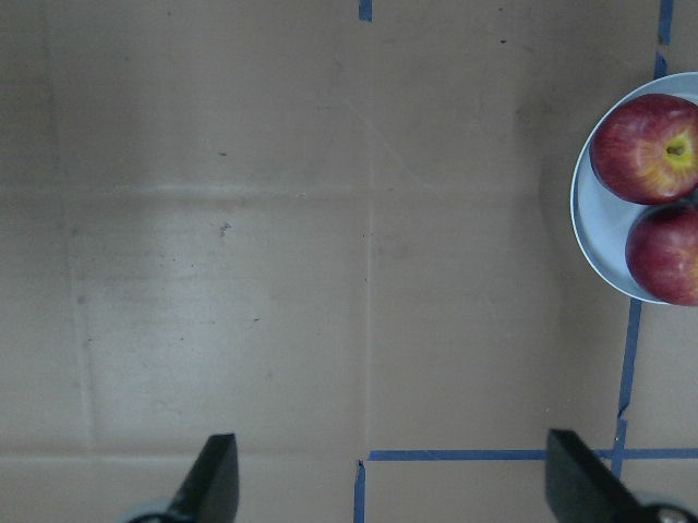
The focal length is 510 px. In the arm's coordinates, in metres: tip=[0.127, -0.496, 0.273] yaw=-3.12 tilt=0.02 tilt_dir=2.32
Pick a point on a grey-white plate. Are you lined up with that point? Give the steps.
Grey-white plate: at (600, 233)
Going straight down, the gripper lands at: (363, 292)
Error right in the picture ≈ 0.194 m
Error up in the picture ≈ 0.048 m
Picture right, in the arm's axes = (cos(yaw), sin(yaw)) = (cos(-3.12), sin(-3.12)) = (-1.000, -0.022)
Picture up, in the arm's axes = (-sin(yaw), cos(yaw)) = (0.022, -1.000)
Move = error right × picture right + error up × picture up = 0.194 × (-1.000, -0.022) + 0.048 × (0.022, -1.000) = (-0.193, -0.052) m
New position = tip + move = (0.127, -0.496) + (-0.193, -0.052) = (-0.066, -0.548) m
Distance to move = √((-0.193)² + (-0.052)²) = 0.200 m
Lined up (within 0.02 m)? 0.200 ≥ 0.02, so no
